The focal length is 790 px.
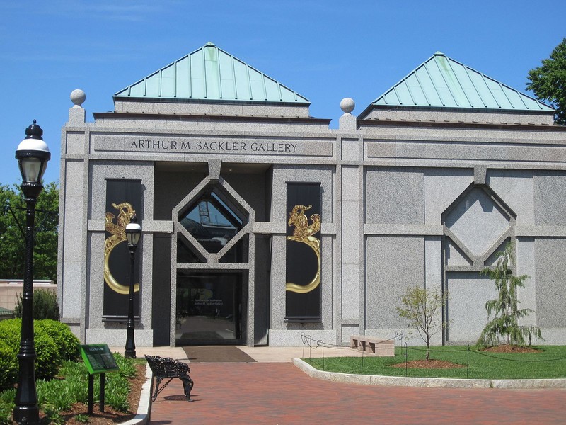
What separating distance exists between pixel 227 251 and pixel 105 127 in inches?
265

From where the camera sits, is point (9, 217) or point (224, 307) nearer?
point (224, 307)

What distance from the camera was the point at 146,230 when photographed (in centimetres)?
3047

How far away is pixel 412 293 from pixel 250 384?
7640 mm

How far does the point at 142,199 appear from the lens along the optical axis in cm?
3058

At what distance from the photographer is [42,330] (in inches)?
680

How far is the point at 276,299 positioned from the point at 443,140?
30.6 feet

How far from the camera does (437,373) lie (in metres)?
19.4

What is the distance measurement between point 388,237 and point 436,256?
2137 mm

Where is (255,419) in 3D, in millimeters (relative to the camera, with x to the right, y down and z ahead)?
(-482, 3568, 13641)

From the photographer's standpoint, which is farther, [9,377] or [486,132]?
[486,132]

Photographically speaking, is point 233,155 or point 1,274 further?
point 1,274

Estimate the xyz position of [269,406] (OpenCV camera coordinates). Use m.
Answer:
(-0.27, 3.75, 15.33)

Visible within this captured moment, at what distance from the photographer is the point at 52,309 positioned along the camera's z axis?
27703mm

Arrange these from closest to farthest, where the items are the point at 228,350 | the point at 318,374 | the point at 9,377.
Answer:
1. the point at 9,377
2. the point at 318,374
3. the point at 228,350

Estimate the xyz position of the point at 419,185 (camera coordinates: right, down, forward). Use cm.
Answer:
(552, -110, 3189)

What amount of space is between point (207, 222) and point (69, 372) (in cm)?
1628

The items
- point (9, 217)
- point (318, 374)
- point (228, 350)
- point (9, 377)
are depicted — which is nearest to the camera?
point (9, 377)

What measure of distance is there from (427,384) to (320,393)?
8.68 ft

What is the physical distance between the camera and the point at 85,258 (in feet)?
98.3

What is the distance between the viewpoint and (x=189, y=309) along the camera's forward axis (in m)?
32.0

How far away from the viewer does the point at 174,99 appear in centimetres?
3216

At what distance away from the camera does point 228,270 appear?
3130 centimetres
